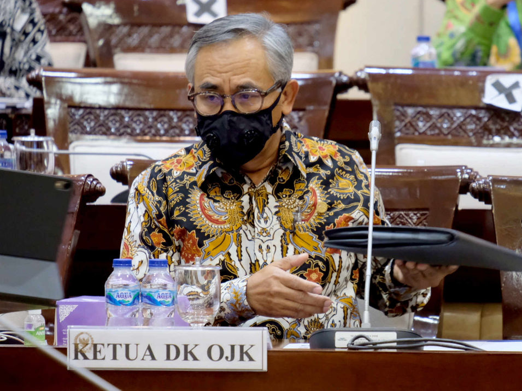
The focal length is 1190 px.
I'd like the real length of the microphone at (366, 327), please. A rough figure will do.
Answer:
34 cm
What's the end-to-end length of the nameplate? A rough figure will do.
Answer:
27 cm
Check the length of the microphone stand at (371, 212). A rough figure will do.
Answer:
36 cm
